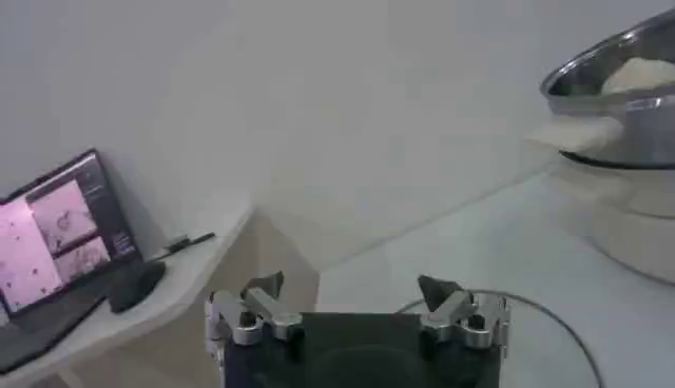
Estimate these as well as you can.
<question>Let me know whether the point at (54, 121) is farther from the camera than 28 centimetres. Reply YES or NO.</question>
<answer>YES</answer>
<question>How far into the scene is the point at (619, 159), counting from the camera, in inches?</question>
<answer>about 12.6 inches</answer>
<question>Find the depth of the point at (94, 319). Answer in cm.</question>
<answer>about 48.9 centimetres</answer>
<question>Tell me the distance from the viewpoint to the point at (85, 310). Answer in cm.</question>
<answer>about 52.9 centimetres</answer>
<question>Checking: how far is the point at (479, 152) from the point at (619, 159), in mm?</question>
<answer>about 360 millimetres</answer>
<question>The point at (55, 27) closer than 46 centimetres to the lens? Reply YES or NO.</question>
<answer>NO</answer>
